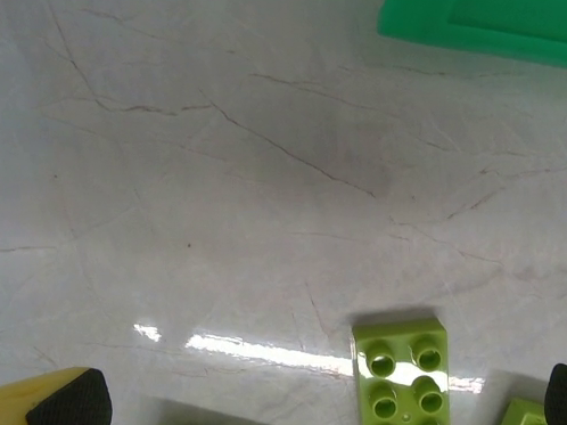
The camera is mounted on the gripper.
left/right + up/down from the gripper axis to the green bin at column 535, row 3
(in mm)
right by 50, up by 73

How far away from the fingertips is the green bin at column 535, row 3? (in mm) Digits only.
101

